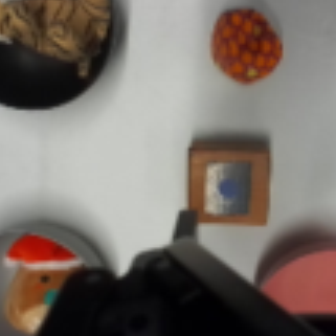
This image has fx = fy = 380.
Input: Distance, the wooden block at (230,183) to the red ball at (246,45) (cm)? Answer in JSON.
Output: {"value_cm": 14.4}
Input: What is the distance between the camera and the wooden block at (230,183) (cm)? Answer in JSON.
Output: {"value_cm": 40.8}
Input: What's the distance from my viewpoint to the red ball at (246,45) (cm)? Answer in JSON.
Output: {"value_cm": 35.9}
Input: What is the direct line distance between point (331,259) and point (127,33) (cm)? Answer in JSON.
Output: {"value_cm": 35.8}
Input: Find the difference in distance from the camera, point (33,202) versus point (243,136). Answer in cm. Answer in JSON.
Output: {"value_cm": 6.6}
